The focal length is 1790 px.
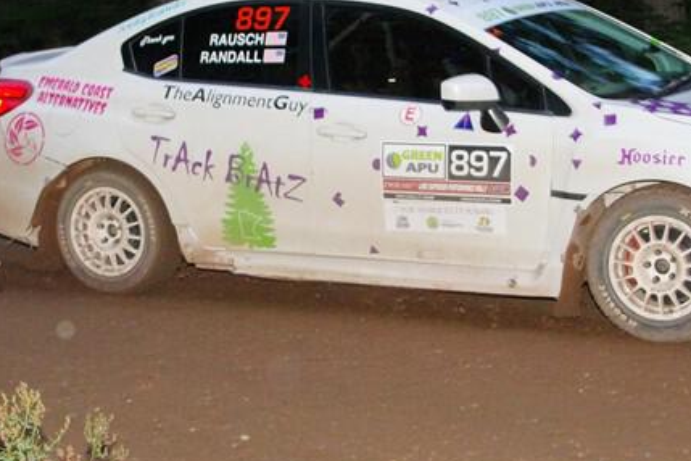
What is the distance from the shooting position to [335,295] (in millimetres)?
9960

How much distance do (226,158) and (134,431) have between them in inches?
93.3

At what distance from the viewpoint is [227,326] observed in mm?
9335

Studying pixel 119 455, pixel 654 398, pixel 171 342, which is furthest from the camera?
pixel 171 342

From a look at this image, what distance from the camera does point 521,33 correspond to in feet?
30.0

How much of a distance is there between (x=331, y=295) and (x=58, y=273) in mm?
1795

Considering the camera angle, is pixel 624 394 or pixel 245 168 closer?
pixel 624 394

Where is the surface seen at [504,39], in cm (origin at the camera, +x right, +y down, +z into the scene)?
(81, -97, 900)

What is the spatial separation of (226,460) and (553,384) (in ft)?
5.35

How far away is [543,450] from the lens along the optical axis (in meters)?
6.97

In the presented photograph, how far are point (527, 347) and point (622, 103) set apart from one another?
1.26 meters

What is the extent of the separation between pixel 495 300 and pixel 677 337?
150cm

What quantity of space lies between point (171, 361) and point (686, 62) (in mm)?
3366

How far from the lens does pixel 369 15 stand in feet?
30.7

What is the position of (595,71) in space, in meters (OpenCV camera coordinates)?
(1.28, -0.81, 9.09)

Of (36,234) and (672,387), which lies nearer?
(672,387)

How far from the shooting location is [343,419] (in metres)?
7.54

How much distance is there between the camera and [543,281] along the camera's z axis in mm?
8706

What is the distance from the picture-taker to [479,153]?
8.77 m

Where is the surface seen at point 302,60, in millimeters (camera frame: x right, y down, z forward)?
(-231, -899, 9469)

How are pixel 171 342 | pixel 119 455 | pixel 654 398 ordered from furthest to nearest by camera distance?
pixel 171 342
pixel 654 398
pixel 119 455

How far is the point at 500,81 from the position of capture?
349 inches

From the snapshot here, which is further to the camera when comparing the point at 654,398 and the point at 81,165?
the point at 81,165
